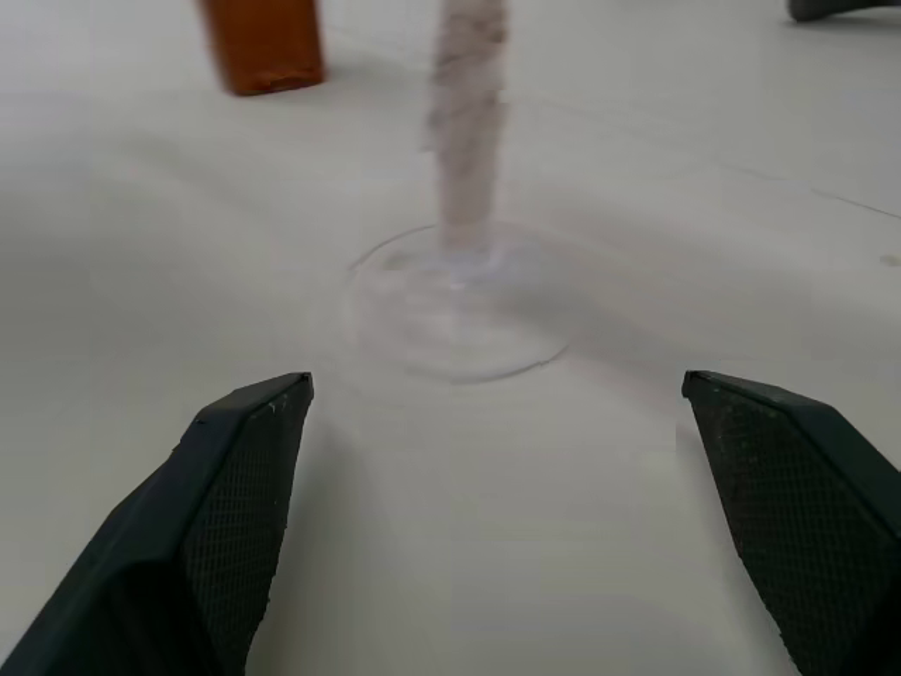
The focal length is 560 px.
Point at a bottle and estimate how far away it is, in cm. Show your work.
Location: (268, 42)
Edges: (214, 49), (320, 36)
Span in pixels = √((320 - 214)² + (49 - 36)²) = 107 px
Real span ≈ 5.1 cm
Depth = focal length × real span / span in pixels = 560 × 5.1 / 107 = 26.7 cm
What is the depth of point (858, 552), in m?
0.06
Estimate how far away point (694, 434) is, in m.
0.12
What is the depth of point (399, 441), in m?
0.12
